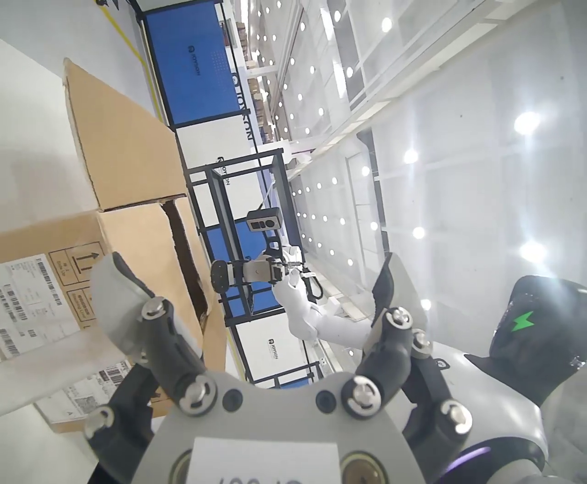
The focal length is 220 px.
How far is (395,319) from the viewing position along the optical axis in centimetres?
7.6

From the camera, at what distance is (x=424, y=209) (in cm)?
434.0

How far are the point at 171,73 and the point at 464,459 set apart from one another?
3979 millimetres

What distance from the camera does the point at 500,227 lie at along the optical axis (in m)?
3.370

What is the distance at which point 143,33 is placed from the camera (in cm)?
262.7

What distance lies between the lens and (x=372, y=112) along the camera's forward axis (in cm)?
450.6

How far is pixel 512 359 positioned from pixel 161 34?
14.065 ft

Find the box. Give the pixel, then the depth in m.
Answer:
[124, 151], 0.230 m

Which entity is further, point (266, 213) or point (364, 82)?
point (364, 82)

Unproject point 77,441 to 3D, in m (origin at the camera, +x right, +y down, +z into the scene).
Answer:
(-0.228, 0.220, 0.216)

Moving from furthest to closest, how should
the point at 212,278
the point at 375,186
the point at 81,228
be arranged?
1. the point at 375,186
2. the point at 212,278
3. the point at 81,228

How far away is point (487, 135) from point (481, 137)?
0.264 ft

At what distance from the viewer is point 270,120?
6734mm

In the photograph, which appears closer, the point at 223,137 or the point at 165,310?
the point at 165,310

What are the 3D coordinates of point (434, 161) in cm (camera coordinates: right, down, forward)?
(289.5, -160.1, 400.9)

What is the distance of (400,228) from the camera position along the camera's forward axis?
4.870 metres

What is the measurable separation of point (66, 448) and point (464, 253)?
5174 millimetres

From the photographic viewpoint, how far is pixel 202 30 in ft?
8.891
